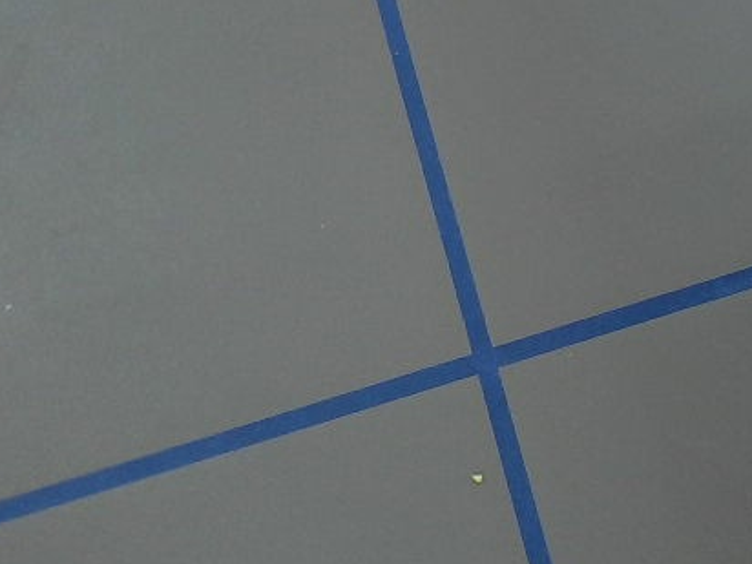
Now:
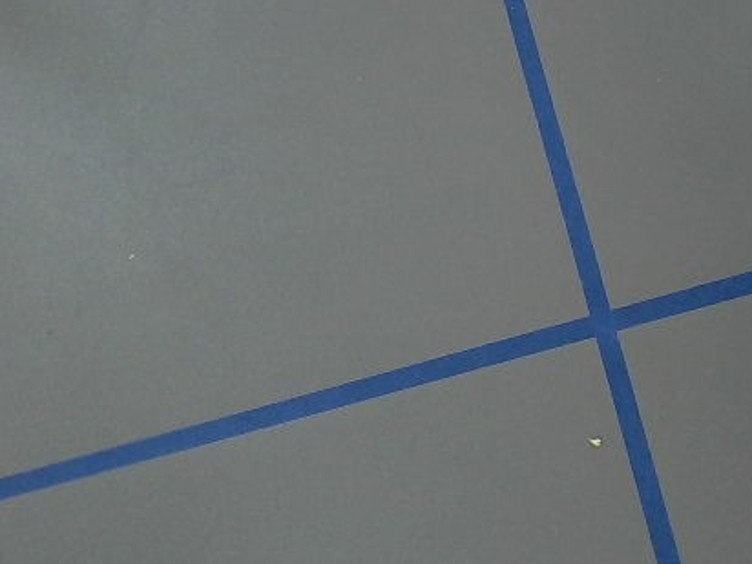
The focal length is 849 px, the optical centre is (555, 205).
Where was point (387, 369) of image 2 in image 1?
[271, 413]
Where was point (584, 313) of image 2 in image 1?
[467, 351]
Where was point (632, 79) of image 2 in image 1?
[512, 122]
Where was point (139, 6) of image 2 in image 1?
[18, 52]
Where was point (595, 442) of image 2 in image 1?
[477, 479]
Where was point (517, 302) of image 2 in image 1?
[401, 342]
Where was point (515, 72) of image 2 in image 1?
[399, 116]
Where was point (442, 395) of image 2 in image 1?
[326, 437]
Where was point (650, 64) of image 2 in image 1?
[529, 108]
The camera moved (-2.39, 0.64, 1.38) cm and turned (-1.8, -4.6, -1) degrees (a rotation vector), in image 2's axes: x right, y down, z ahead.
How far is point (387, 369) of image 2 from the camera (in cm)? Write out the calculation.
Match in image 1: (271, 413)
Lens distortion: small
With the camera's turn undone = (271, 413) rotated by (1.8, 4.6, 1) degrees = (343, 376)
Disparity in x = 343 − 387 = -44 px
Pixels from centre = 343 − 555 = -212 px
Depth = (focal length × move right − pixels from centre × move ahead) ÷ disparity = (849 × (-2.39) − (-212) × 1.38) ÷ (-44) = (-2029.11 − (-292.56)) ÷ (-44) = -1736.55 ÷ (-44) = 39.5 cm
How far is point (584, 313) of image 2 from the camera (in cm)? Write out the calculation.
Match in image 1: (467, 351)
Lens distortion: small
With the camera's turn undone = (467, 351) rotated by (1.8, 4.6, 1) degrees = (533, 322)
Disparity in x = 533 − 584 = -51 px
Pixels from centre = 533 − 555 = -22 px
Depth = (focal length × move right − pixels from centre × move ahead) ÷ disparity = (849 × (-2.39) − (-22) × 1.38) ÷ (-51) = (-2029.11 − (-30.36)) ÷ (-51) = -1998.75 ÷ (-51) = 39.2 cm
